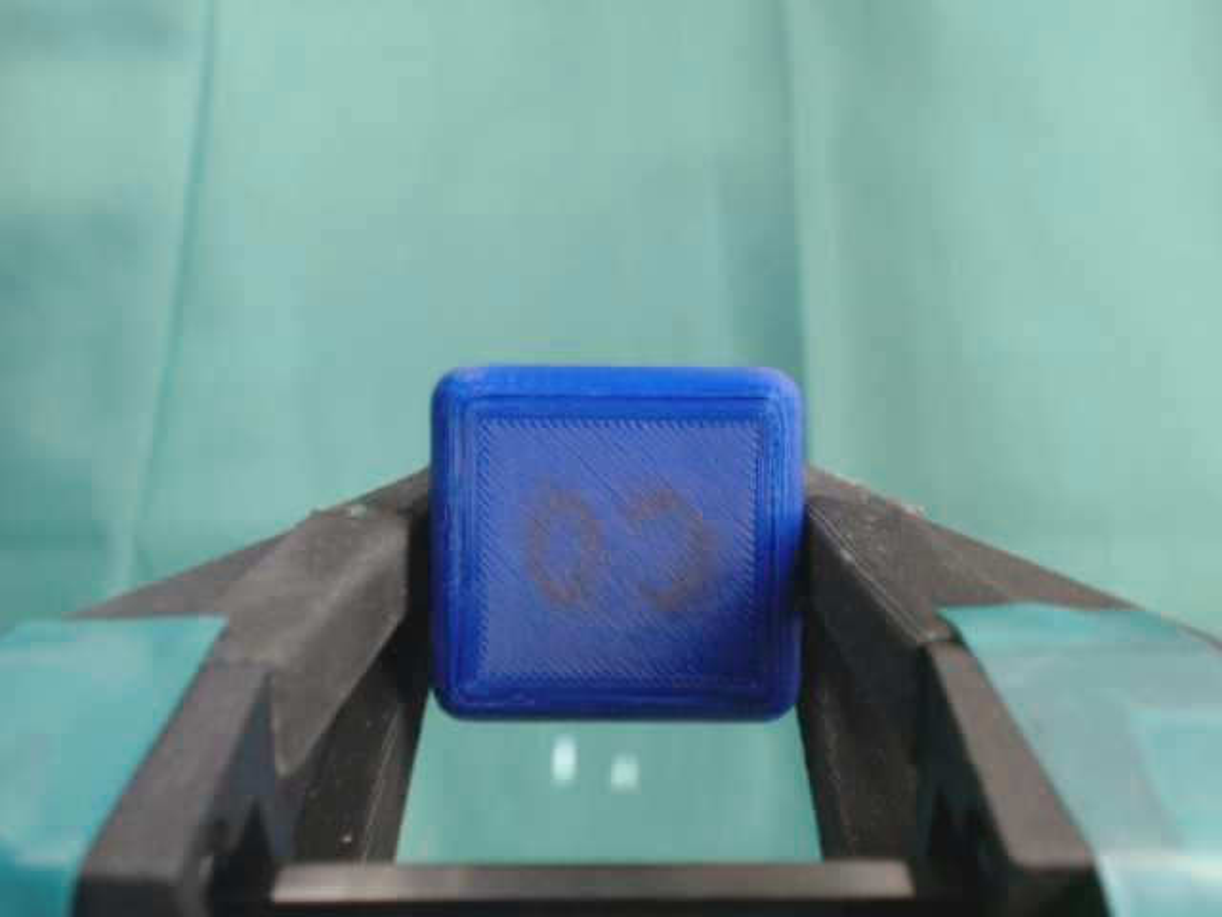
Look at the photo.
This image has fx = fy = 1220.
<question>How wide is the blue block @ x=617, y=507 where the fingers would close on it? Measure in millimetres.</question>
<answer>42</answer>
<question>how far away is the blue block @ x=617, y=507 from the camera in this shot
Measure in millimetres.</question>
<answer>139</answer>
